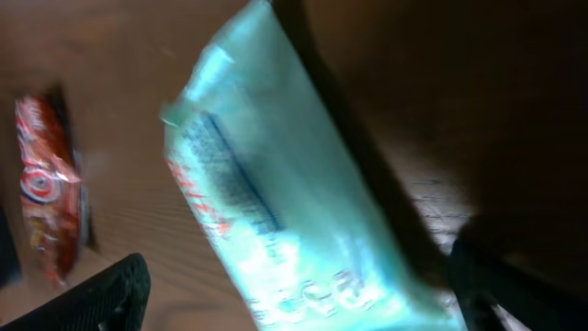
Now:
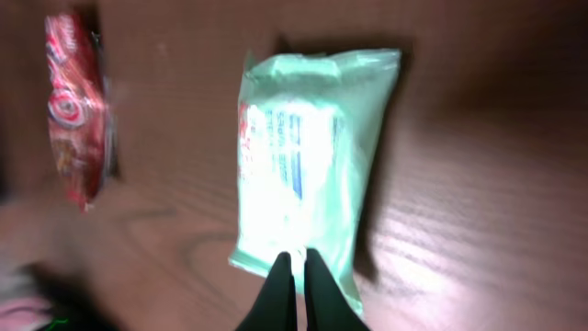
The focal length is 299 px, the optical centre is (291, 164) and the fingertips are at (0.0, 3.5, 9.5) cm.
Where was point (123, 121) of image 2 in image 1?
[94, 191]
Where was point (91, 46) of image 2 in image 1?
[59, 124]
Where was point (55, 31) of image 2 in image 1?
[22, 113]
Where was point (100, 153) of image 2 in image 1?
[74, 226]
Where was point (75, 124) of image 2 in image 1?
[48, 200]
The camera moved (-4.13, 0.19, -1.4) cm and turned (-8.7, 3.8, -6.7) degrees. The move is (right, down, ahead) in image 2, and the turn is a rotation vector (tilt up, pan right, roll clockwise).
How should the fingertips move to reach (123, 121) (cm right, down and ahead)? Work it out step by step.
In image 1: (94, 191)
Lens distortion: small
With the camera's turn undone = (94, 191) rotated by (8.7, -3.8, 6.7) degrees = (64, 120)
Disparity in x = 64 - 123 = -59 px
Pixels from centre = 64 - 291 = -227 px
Depth = (focal length * move right - pixels from centre * move ahead) / disparity = (299 * (-4.13) - (-227) * (-1.4)) / (-59) = (-1234.87 - 317.8) / (-59) = -1552.67 / (-59) = 26.3 cm
Right of the camera = (x - centre x) * depth / focal length = (123 - 291) * 26.3 / 299 = -14.8 cm
Down from the camera = (y - centre y) * depth / focal length = (121 - 164) * 26.3 / 299 = -3.8 cm
From the fingertips = (right, down, depth) - fingertips = (-14.8, -3.8, 26.3) - (0.0, 3.5, 9.5) = (-14.8, -7.3, 16.8) cm
If I closed now, would that point be between the fingertips? no
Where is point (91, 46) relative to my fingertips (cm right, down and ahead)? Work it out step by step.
In image 1: (59, 124)
Lens distortion: small
With the camera's turn undone = (59, 124) rotated by (8.7, -3.8, 6.7) degrees = (25, 42)
Disparity in x = 25 - 91 = -66 px
Pixels from centre = 25 - 291 = -266 px
Depth = (focal length * move right - pixels from centre * move ahead) / disparity = (299 * (-4.13) - (-266) * (-1.4)) / (-66) = (-1234.87 - 372.4) / (-66) = -1607.27 / (-66) = 24.4 cm
Right of the camera ≈ -16.5 cm
Down from the camera ≈ -9.8 cm
From the fingertips = (right, down, depth) - fingertips = (-16.5, -9.8, 24.4) - (0.0, 3.5, 9.5) = (-16.5, -13.3, 14.9) cm
If I closed now, would that point be between the fingertips? no
